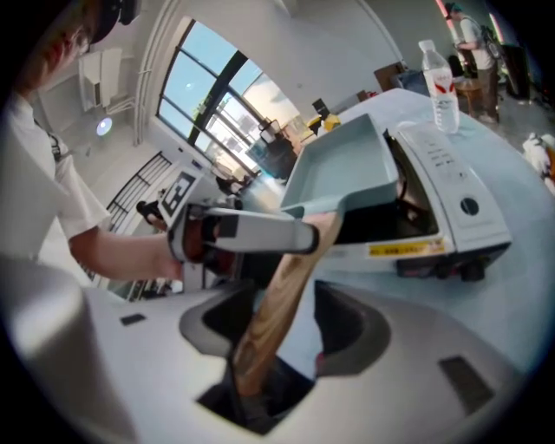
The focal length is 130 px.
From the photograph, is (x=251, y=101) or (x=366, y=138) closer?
(x=366, y=138)

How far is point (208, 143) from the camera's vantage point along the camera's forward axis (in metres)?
3.782

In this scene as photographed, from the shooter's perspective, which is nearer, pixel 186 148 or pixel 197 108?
pixel 197 108

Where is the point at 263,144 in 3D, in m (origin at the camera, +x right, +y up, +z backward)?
(-0.378, 1.572, -2.546)

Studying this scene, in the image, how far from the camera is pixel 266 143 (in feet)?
8.172

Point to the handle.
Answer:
(278, 303)

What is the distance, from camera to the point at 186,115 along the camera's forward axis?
3.007 m

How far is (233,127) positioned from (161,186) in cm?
351.2

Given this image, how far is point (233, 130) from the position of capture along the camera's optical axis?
3268 millimetres

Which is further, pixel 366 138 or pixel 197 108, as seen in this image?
pixel 197 108

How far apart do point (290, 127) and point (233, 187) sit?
10.356 feet

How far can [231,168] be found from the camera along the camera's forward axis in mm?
4475

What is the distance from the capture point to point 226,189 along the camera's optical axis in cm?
500.9

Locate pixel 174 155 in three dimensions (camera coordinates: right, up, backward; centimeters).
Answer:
(-426.5, 251.5, -408.5)

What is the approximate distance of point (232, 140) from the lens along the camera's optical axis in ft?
11.592

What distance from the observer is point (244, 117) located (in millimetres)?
2907

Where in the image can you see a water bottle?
(441, 87)

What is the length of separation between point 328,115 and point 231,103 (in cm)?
384.7

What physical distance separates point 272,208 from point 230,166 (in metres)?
3.143
